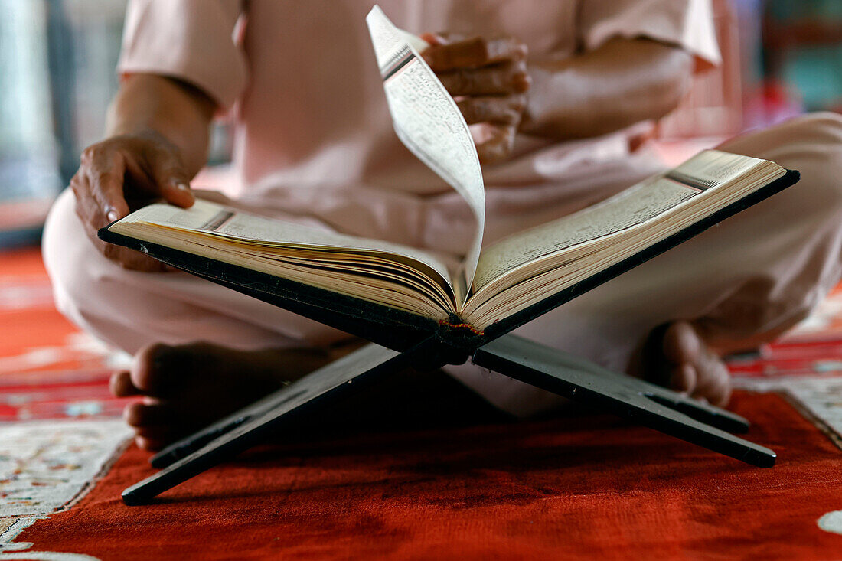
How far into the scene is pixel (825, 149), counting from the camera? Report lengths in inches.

27.4 in

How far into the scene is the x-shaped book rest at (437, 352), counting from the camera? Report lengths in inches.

20.9 in

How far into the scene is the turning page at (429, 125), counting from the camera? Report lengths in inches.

23.2 in

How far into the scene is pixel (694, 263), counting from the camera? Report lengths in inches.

28.2 in

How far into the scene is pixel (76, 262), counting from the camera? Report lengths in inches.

30.3 in

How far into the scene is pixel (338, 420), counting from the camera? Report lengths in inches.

28.6 in

